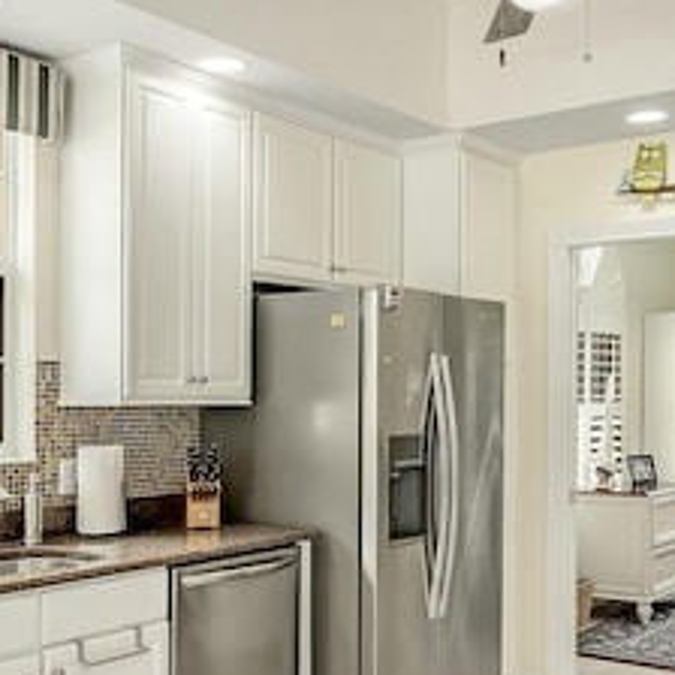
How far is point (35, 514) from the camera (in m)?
3.36
